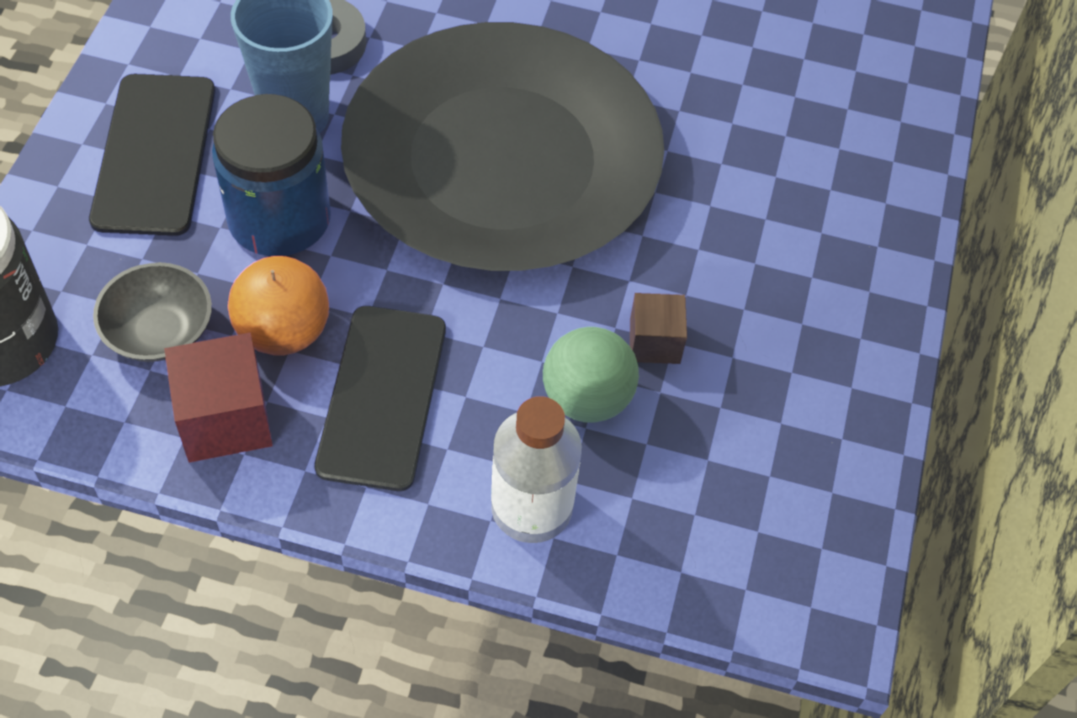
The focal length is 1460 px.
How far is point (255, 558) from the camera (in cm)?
180.9
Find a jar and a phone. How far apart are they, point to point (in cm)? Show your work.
Jar: at (271, 175), depth: about 101.5 cm
Phone: at (381, 398), depth: about 102.7 cm
Gap across the image: about 17.3 cm
Depth gap = 102.7 - 101.5 = 1.2 cm
Total distance = sqrt(gap across the image^2 + depth gap^2) = sqrt(17.3^2 + 1.2^2) = 17.3 cm
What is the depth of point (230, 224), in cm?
108.1
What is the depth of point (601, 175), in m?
1.15
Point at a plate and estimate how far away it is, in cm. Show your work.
Position in the image: (502, 145)
Edges: (341, 146), (663, 146)
Span in the image = 663 - 341 = 322 px
True span: about 25.0 cm
Distance from the camera = focal length * true span / span in the image = 1460 * 25.0 / 322 = 113.4 cm
